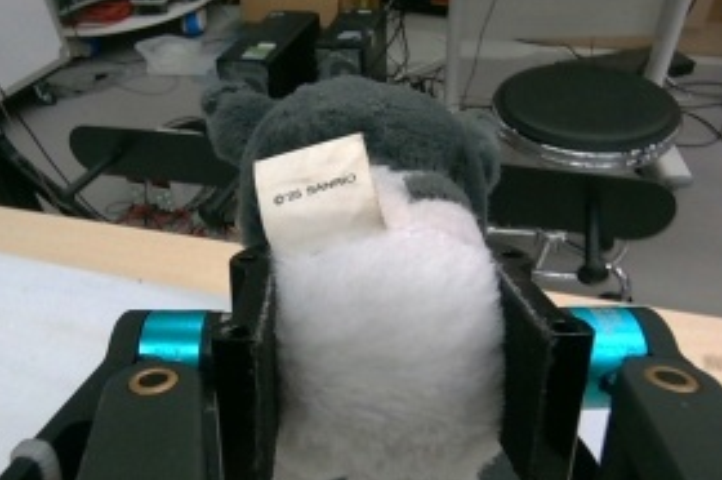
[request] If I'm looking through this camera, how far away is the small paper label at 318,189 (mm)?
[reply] Close to 94 mm.
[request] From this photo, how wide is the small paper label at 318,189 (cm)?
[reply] About 2.0 cm across.
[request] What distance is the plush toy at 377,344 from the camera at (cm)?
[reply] Looks like 8.5 cm.
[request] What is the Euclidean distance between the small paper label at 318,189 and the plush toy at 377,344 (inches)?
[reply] Somewhere around 1.1 in.
